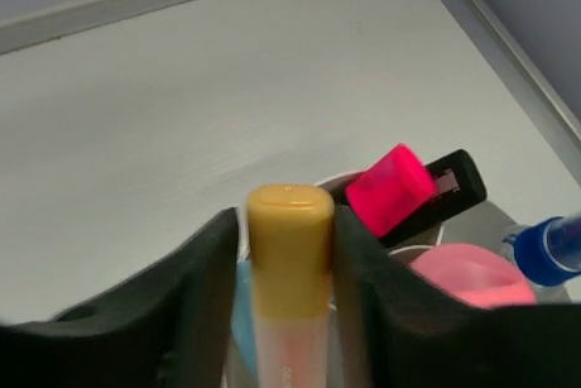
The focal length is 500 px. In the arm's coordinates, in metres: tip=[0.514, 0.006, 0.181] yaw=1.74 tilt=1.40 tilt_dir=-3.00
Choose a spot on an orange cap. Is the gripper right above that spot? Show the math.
Orange cap: at (289, 218)
Where the gripper would land: (284, 219)
Offset right in the image ≈ 0.001 m
Offset up in the image ≈ -0.007 m
Image right, in the arm's axes = (cos(yaw), sin(yaw)) = (cos(1.74), sin(1.74)) = (-0.168, 0.986)
Image up, in the arm's axes = (-sin(yaw), cos(yaw)) = (-0.986, -0.168)
Move = offset right × image right + offset up × image up = 0.001 × (-0.168, 0.986) + (-0.007) × (-0.986, -0.168) = (0.007, 0.002) m
Goal = tip + move = (0.514, 0.006) + (0.007, 0.002) = (0.521, 0.008) m
Length of the move = √(0.007² + 0.002²) = 0.007 m
Lined up (within 0.02 m)? 0.007 < 0.02, so yes
